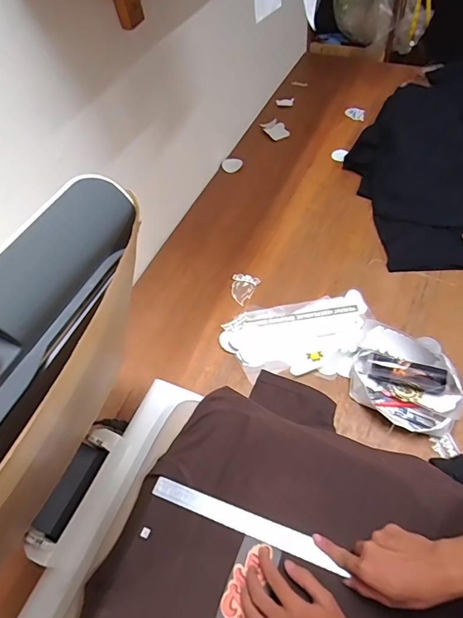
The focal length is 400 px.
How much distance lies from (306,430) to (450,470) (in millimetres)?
250

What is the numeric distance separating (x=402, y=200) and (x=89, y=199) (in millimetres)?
913

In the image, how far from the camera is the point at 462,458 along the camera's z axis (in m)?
0.671

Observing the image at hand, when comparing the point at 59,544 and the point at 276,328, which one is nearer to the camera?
the point at 59,544

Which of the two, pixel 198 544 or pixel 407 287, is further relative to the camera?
pixel 407 287

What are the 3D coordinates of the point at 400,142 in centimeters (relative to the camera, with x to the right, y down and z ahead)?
(48.2, -47.3, 110.5)

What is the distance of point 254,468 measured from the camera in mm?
613

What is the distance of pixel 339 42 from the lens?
1.433 meters

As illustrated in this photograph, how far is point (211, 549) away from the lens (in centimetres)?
56.7

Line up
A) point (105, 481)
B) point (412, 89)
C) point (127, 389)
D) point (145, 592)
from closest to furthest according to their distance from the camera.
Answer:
point (145, 592), point (105, 481), point (127, 389), point (412, 89)

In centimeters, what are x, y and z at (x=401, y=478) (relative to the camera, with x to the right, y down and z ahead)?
(25.9, 25.6, 61.0)

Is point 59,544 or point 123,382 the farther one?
point 123,382

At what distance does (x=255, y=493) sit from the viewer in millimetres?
594

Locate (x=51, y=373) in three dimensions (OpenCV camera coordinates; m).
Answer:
(-0.131, 0.046, 0.303)

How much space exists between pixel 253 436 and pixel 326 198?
0.701m

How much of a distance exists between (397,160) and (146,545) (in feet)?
3.494

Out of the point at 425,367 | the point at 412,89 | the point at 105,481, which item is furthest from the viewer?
the point at 412,89

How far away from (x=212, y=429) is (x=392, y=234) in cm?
65.0

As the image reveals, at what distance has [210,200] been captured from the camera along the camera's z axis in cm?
112.0

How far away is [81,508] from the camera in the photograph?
0.611 metres

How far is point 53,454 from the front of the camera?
1.928 ft

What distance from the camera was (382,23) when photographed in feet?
4.248

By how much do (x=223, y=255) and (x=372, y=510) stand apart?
2.027ft
